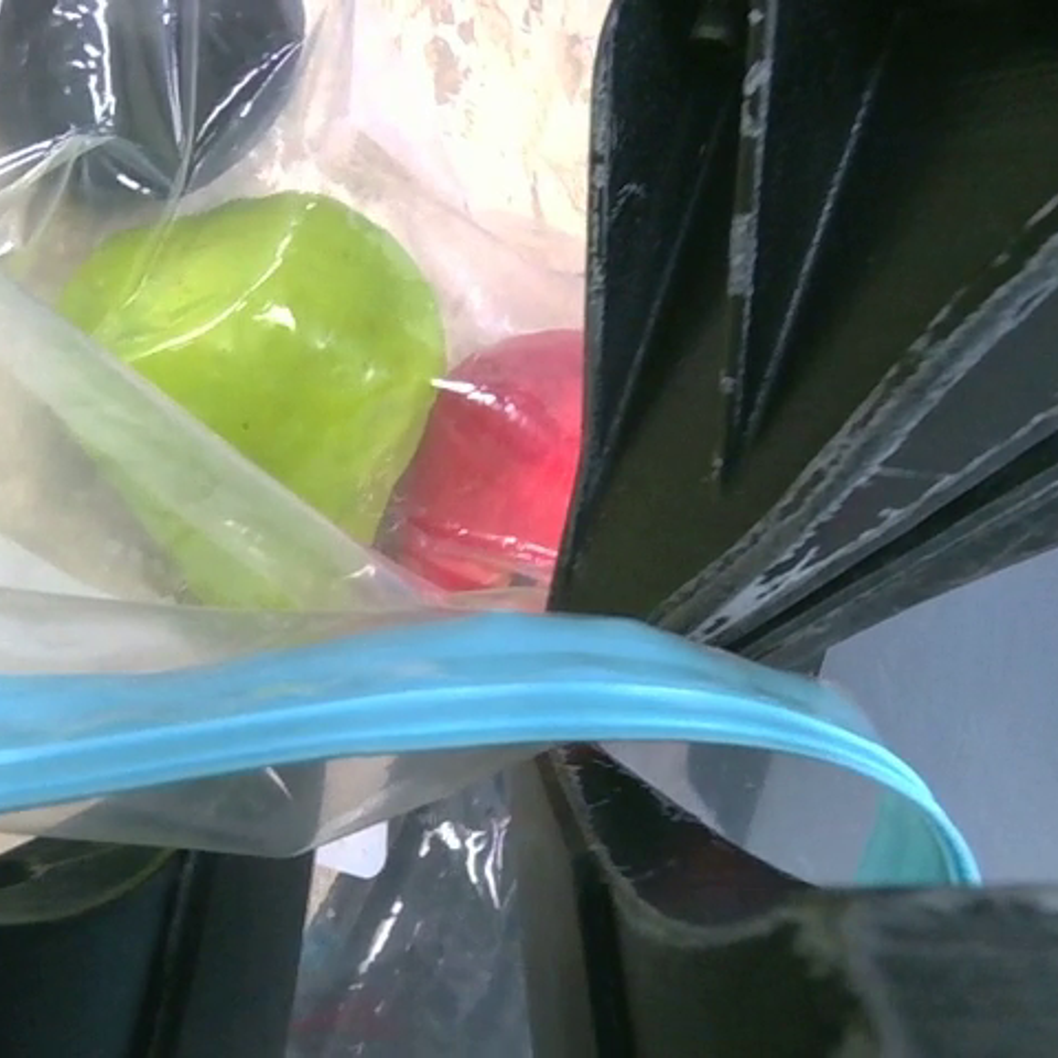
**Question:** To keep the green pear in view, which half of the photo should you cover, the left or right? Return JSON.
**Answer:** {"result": "right"}

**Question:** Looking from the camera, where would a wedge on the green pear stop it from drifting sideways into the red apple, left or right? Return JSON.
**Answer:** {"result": "right"}

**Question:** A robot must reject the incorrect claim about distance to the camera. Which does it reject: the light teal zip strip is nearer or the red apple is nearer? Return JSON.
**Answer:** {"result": "the red apple is nearer"}

